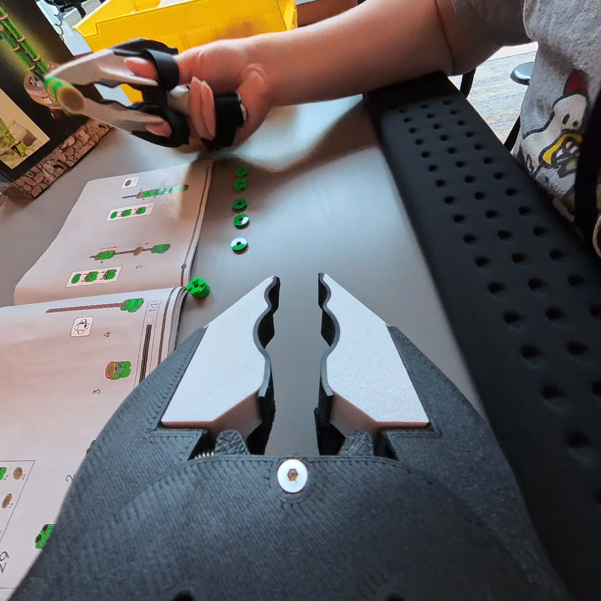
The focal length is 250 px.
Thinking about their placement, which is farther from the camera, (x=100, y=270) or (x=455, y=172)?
(x=100, y=270)

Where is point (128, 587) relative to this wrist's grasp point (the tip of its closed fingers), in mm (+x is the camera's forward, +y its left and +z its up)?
(-115, 25, -58)

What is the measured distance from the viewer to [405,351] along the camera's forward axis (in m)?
0.08

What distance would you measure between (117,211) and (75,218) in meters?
0.05

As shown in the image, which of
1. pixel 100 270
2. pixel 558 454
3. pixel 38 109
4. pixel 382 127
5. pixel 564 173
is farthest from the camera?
pixel 38 109

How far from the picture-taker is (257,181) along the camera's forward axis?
0.948 feet

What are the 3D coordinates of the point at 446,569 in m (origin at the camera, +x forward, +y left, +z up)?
(0.039, -0.023, -0.042)

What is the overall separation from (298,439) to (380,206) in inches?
8.32

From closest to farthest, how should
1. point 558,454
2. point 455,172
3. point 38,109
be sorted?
point 558,454 → point 455,172 → point 38,109

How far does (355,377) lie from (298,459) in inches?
1.17

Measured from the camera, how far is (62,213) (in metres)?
0.31

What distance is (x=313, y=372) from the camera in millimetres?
174

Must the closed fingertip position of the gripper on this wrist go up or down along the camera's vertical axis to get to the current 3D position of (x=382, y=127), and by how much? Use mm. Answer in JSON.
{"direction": "up", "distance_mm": 177}

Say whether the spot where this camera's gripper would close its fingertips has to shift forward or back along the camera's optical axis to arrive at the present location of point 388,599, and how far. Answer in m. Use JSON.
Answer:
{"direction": "back", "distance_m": 0.116}

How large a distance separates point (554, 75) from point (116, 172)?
460mm

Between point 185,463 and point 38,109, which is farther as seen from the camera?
point 38,109

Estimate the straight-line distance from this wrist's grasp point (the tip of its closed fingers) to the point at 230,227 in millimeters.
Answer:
141

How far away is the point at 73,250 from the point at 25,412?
0.16 metres

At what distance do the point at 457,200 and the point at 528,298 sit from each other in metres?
0.09

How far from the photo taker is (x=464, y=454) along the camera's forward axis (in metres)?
0.06

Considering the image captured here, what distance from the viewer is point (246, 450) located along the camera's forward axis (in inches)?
2.26

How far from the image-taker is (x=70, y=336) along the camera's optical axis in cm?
20.0

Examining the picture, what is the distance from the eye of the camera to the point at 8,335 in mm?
205

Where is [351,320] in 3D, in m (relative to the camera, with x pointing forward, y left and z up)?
(0.098, -0.020, -0.008)

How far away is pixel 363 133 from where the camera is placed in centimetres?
30.5

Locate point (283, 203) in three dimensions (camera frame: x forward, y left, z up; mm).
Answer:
(264, 18, 101)

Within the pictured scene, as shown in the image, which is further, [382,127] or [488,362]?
[382,127]
